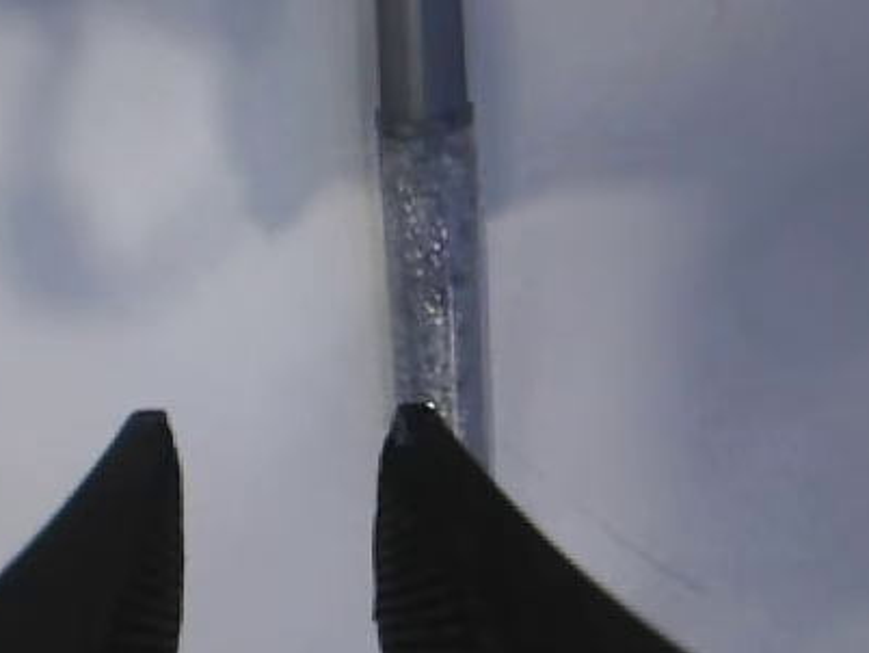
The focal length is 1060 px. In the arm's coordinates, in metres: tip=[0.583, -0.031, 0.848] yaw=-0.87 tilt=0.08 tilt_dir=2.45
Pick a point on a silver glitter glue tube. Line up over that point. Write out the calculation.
Silver glitter glue tube: pixel (431, 197)
Going straight down, the gripper lands at: (294, 234)
Error right in the image ≈ 0.020 m
Error up in the image ≈ 0.012 m
Image right, in the arm's axes = (cos(yaw), sin(yaw)) = (cos(-0.87), sin(-0.87)) = (0.645, -0.764)
Image up, in the arm's axes = (-sin(yaw), cos(yaw)) = (0.764, 0.645)
Move = error right × image right + error up × image up = 0.020 × (0.645, -0.764) + 0.012 × (0.764, 0.645) = (0.022, -0.008) m
New position = tip + move = (0.583, -0.031) + (0.022, -0.008) = (0.605, -0.039) m
Length of the move = √(0.022² + (-0.008)²) = 0.023 m
Lined up to begin with (within 0.02 m)? 0.023 ≥ 0.02, so no
